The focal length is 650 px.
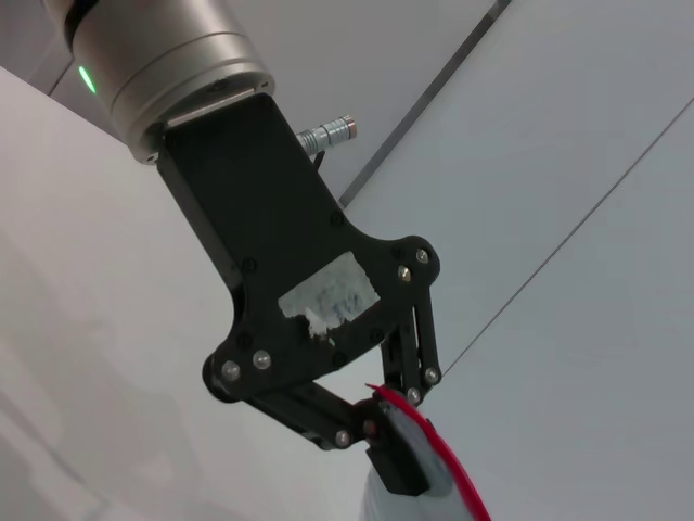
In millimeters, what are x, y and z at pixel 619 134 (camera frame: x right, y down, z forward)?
(211, -102, 527)

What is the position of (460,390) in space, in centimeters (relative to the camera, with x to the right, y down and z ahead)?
(8.1, 9.8, 50.2)

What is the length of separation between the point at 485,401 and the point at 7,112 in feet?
1.239

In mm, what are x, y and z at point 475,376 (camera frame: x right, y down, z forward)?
(92, 87, 499)

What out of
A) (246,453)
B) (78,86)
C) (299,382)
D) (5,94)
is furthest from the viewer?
(78,86)

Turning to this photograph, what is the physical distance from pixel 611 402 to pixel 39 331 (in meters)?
0.329

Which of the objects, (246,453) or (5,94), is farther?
(5,94)

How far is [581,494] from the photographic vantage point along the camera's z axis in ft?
1.307

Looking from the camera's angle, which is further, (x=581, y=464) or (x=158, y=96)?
(x=581, y=464)

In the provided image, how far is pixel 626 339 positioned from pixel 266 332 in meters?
0.362

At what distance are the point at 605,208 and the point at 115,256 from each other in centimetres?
35.0

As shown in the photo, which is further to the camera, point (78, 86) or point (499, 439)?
point (78, 86)

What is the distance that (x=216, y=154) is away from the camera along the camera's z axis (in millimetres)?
138

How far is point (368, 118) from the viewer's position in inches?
29.90

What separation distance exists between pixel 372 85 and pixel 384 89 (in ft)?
0.052

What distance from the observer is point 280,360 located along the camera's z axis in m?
0.126

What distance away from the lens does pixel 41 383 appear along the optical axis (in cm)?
25.0

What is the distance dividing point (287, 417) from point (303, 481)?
0.196 meters

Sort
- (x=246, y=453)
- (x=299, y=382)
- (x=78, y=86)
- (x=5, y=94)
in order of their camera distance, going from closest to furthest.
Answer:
(x=299, y=382) → (x=246, y=453) → (x=5, y=94) → (x=78, y=86)

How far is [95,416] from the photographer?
0.255m

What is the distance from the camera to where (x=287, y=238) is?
13.4 centimetres

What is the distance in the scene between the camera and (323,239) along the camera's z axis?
136 mm

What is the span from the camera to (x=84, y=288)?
12.55 inches
